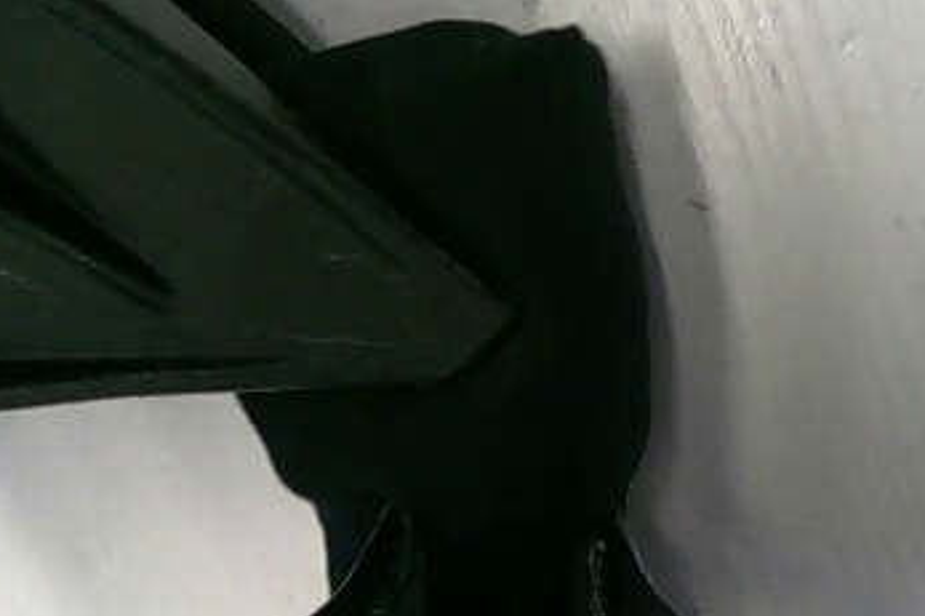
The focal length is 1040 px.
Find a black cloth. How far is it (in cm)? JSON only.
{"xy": [478, 126], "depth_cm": 12.2}
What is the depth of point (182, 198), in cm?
10.6
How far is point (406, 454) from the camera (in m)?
0.131
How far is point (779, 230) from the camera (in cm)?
13.8
